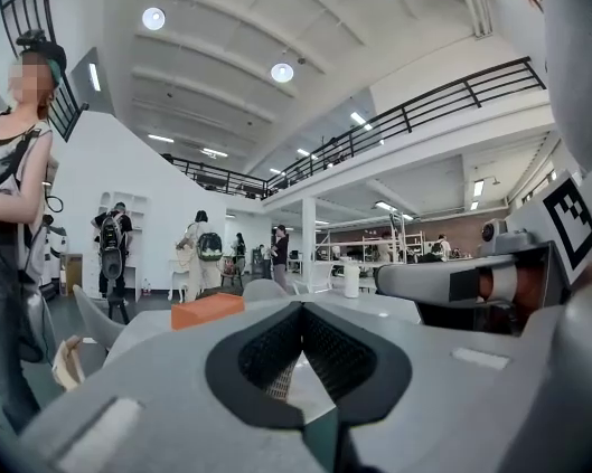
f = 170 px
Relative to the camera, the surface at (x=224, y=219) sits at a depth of 372.4 cm.
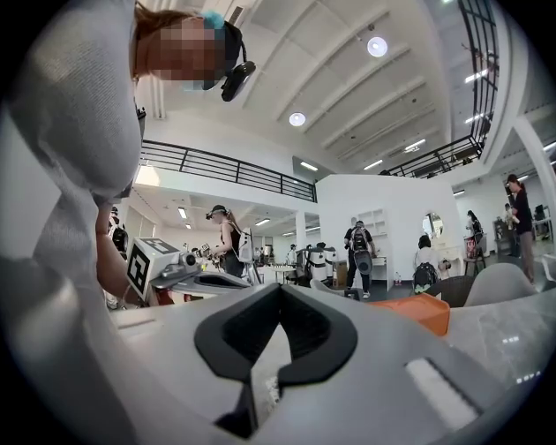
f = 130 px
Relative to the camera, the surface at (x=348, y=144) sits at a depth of 551.1 cm.
